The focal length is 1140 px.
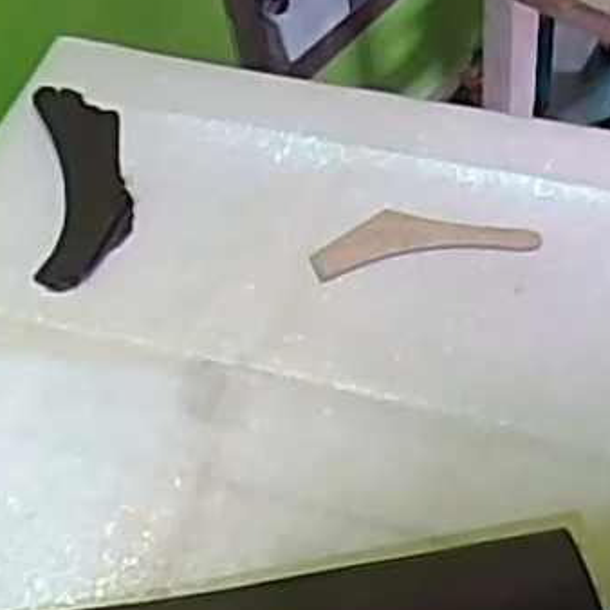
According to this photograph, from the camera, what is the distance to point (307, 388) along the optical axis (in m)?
0.73

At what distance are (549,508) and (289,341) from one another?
7.91 inches

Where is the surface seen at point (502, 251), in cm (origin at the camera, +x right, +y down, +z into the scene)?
(13.3, -3.6, 75.8)

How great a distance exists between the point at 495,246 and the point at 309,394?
0.526 feet

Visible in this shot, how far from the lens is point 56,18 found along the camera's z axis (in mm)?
1240

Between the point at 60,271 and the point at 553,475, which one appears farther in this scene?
the point at 60,271

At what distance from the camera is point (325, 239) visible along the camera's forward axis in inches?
31.29

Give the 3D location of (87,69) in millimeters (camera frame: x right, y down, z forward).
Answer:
(-163, -180, 894)

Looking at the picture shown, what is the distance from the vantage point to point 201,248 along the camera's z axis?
800 mm

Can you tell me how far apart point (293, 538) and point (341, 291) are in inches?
6.81

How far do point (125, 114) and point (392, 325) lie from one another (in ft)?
0.89

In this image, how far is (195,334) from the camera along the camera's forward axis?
0.77m

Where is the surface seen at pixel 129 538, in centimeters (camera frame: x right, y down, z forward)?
(-10.0, 13.6, 69.7)

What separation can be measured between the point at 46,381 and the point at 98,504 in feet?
0.32

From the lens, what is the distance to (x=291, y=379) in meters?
0.74

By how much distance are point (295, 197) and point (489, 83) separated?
1.847ft

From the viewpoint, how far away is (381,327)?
2.449ft

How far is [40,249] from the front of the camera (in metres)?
0.82

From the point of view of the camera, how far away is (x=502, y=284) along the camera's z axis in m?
0.75
